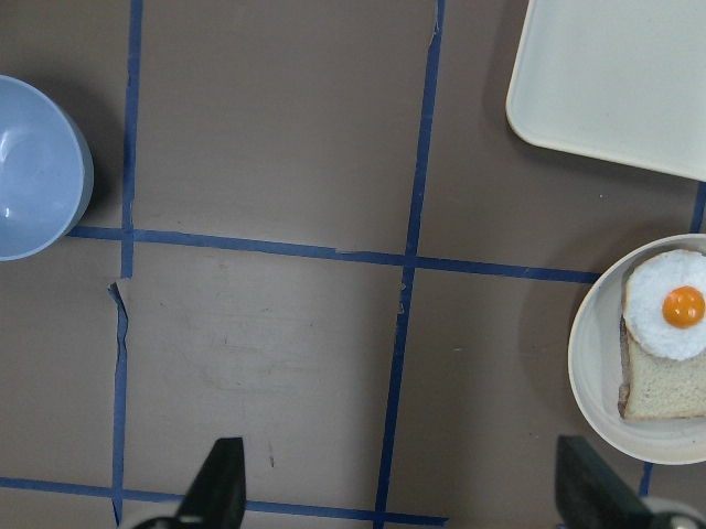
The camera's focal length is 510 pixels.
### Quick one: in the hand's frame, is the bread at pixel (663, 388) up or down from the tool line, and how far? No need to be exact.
8 cm down

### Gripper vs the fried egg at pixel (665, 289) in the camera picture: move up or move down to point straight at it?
up

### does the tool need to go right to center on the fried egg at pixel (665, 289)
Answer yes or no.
yes

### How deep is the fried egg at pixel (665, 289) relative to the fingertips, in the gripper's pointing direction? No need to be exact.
around 26 cm

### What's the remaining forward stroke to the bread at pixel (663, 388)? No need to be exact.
around 27 cm

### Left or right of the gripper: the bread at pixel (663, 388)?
right

